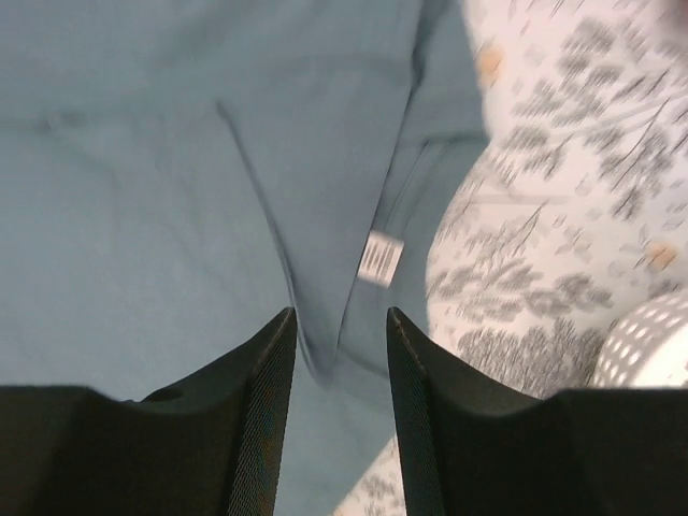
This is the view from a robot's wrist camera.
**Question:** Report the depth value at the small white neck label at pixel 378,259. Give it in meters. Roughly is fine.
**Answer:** 0.26 meters

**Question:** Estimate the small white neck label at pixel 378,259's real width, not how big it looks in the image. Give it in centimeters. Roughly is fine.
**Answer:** 2 centimeters

